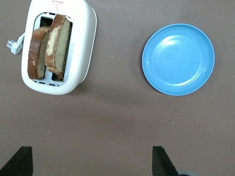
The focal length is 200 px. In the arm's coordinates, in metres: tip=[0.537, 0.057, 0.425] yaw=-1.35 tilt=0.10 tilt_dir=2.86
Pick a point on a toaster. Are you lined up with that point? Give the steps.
Toaster: at (81, 50)
Spot straight below the gripper: (109, 68)
Error right in the image ≈ -0.053 m
Error up in the image ≈ 0.063 m
Image right, in the arm's axes = (cos(yaw), sin(yaw)) = (cos(-1.35), sin(-1.35)) = (0.219, -0.976)
Image up, in the arm's axes = (-sin(yaw), cos(yaw)) = (0.976, 0.219)
Move = error right × image right + error up × image up = -0.053 × (0.219, -0.976) + 0.063 × (0.976, 0.219) = (0.050, 0.066) m
New position = tip + move = (0.537, 0.057) + (0.050, 0.066) = (0.587, 0.123) m
Distance to move = √(0.050² + 0.066²) = 0.083 m
Lined up (within 0.02 m)? 0.083 ≥ 0.02, so no
